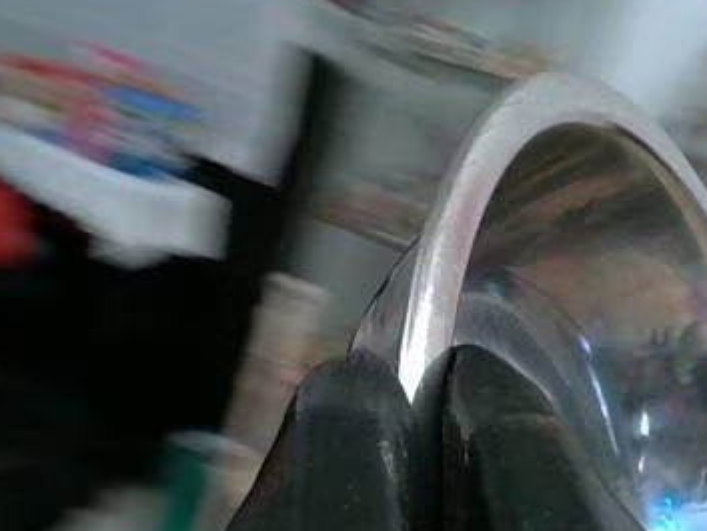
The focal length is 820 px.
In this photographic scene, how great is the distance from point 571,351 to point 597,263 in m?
0.022

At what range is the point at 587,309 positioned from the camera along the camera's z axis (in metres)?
0.194

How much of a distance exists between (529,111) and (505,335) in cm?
5.9

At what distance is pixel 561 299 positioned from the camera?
189 millimetres

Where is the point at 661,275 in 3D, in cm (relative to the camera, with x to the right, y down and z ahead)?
(7.5, 0.3, 19.7)

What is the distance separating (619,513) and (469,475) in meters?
0.013

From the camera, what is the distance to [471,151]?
0.111m

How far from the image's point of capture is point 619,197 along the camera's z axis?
18.1 centimetres

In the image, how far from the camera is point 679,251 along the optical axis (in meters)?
0.194

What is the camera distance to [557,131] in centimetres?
14.0

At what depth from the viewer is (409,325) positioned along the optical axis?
92 millimetres

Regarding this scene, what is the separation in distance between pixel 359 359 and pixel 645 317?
0.133m

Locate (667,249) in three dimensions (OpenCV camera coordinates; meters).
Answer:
(0.075, -0.004, 0.193)

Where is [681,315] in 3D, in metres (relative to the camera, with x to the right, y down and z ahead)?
(0.082, 0.013, 0.201)

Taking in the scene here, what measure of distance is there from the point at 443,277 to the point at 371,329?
0.048ft

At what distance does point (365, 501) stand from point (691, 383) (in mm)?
162

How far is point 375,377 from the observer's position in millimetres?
83

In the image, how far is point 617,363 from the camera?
19.9 centimetres
